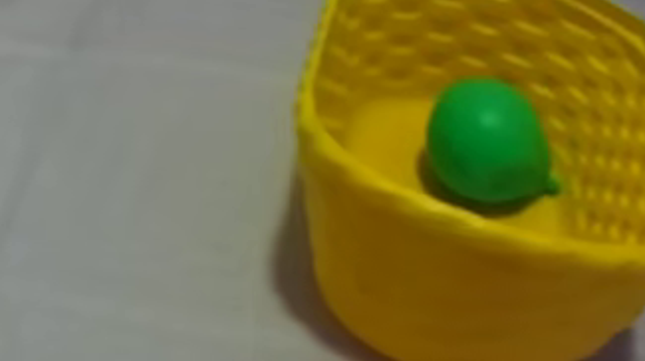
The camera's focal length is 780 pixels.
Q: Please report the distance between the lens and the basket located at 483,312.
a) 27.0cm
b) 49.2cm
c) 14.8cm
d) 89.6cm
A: a
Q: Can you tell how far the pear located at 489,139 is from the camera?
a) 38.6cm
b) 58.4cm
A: a
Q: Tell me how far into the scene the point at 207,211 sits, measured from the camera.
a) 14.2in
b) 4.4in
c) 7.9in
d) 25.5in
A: a
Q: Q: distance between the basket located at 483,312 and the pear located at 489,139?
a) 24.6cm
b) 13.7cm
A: b
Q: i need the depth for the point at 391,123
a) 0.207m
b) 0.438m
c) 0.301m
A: b
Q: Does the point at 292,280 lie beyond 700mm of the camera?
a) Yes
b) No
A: b
